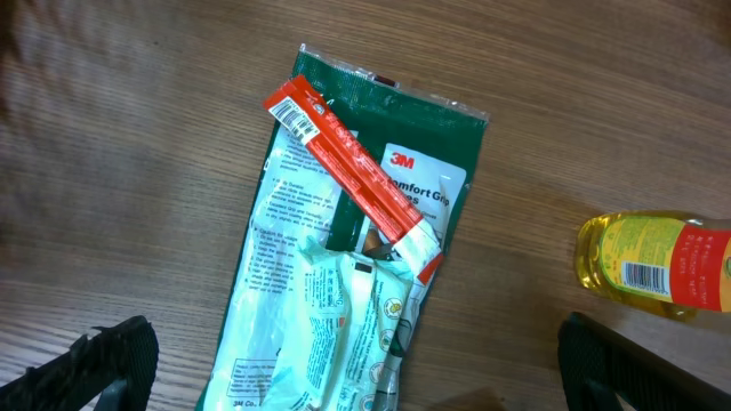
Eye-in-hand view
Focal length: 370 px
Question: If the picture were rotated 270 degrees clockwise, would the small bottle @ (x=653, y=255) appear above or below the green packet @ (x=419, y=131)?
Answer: Above

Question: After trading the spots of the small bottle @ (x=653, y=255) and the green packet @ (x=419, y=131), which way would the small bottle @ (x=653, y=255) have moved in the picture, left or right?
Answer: Left

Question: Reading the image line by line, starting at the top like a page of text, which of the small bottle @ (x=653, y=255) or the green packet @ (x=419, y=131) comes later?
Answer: The small bottle

